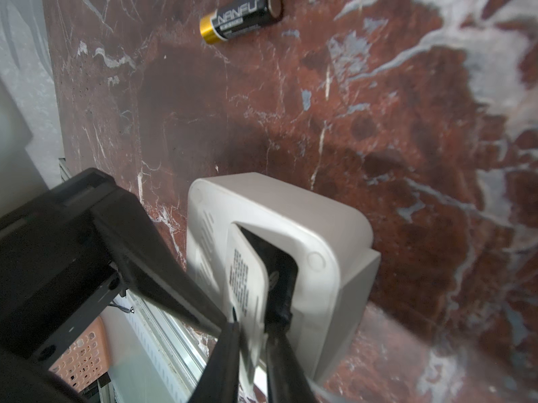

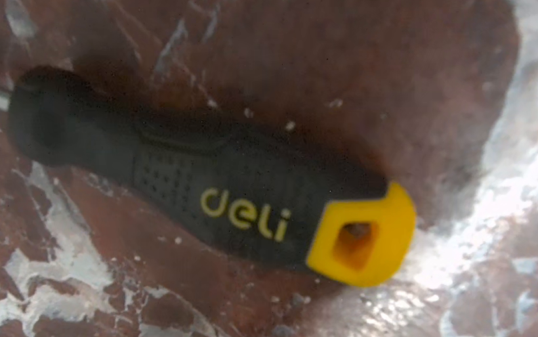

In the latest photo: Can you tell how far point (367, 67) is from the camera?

Close to 9.6 centimetres.

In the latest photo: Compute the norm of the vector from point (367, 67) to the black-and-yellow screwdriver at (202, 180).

Roughly 4.0 centimetres.

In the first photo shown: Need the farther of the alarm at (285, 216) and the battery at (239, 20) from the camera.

That would be the battery.

